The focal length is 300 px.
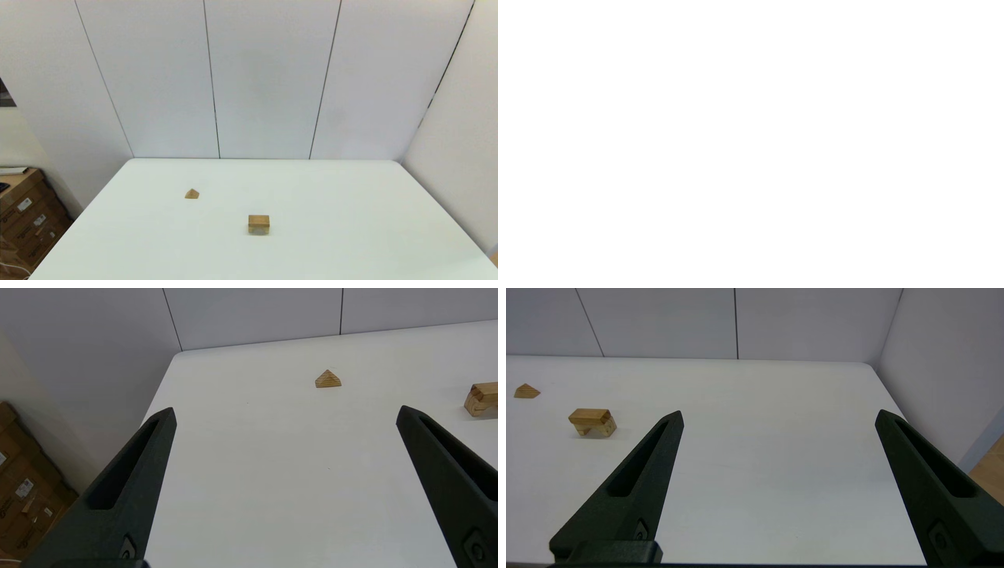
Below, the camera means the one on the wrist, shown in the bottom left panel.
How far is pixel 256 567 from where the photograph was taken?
31.4 cm

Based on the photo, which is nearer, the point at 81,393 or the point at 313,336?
the point at 313,336

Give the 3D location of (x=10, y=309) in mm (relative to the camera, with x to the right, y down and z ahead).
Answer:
(-540, -270, 704)

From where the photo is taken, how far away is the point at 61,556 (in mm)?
65

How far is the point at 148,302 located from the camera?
2.226 feet

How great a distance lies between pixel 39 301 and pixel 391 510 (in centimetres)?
81.9

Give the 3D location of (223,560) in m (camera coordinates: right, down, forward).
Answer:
(-0.028, 0.146, 0.327)

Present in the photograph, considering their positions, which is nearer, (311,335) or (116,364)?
(311,335)

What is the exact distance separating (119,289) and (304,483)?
58.7 cm

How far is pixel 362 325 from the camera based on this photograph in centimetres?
68.8

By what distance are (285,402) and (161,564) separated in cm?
32.0

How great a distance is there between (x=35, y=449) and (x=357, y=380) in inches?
42.35

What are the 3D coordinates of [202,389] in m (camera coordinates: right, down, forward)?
(-0.092, -0.077, 0.597)

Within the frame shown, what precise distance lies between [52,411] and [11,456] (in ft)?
0.63

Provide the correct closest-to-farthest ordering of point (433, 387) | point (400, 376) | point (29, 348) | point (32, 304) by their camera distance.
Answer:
point (433, 387), point (400, 376), point (32, 304), point (29, 348)

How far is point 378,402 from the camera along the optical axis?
49.3cm

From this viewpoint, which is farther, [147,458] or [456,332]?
[456,332]

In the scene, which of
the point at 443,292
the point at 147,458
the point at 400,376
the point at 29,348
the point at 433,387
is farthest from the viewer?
the point at 29,348

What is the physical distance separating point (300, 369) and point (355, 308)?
8.39 inches

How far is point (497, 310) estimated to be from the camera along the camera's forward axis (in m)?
0.65

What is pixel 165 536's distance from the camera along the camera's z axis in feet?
1.18

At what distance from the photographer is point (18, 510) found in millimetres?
987

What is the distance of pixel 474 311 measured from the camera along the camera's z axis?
2.138 ft
